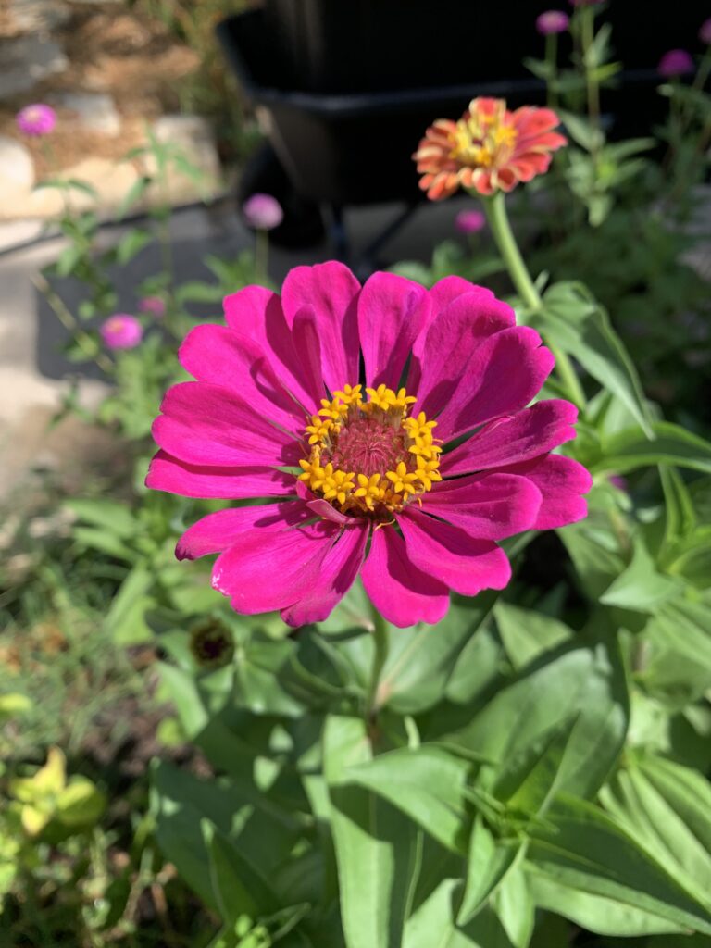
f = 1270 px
60 mm of clearance, enough for the broad green leaf at pixel (552, 712)? Yes or no?
Yes.
Compared to 60 mm, is the flower center disc at pixel (370, 451) wider? Yes or no?
No.
width of the pink zinnia flower at pixel (366, 444)? Give it in millimeters.
Around 87 mm.
Say how far the flower center disc at pixel (370, 451) is from the thick flower stem at pixel (527, 287). Give it in millimeters.
Around 76 mm.
Please tell me the depth of the pink zinnia flower at pixel (366, 444) as seen from the camera. Give it in millimeters.
Around 281 mm.
Ranking the thick flower stem at pixel (527, 287) and the flower center disc at pixel (370, 451) by distance from the camera, which comes out farther?
The thick flower stem.
Give me the depth of the broad green leaf at pixel (552, 712). Give it in millimeters.
Around 318 mm.
